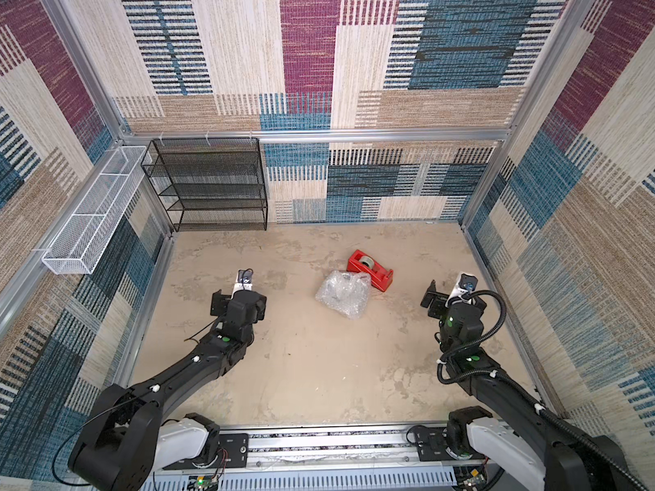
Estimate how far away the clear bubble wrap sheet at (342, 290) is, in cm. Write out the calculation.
Edge pixels: (320, 282), (365, 299)
Actual span ≈ 15.2 cm
Span in the image = √((365 - 320)² + (299 - 282)²) = 48 px
Focal length ≈ 310 px
Distance from the camera = focal length × actual span / span in the image = 310 × 15.2 / 48 = 98.2 cm
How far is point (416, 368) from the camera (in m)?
0.874
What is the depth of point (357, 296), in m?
0.942
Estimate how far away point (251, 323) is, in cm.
68.7
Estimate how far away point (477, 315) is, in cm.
63.2
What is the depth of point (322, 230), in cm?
121.7
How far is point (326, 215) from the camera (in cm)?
124.6
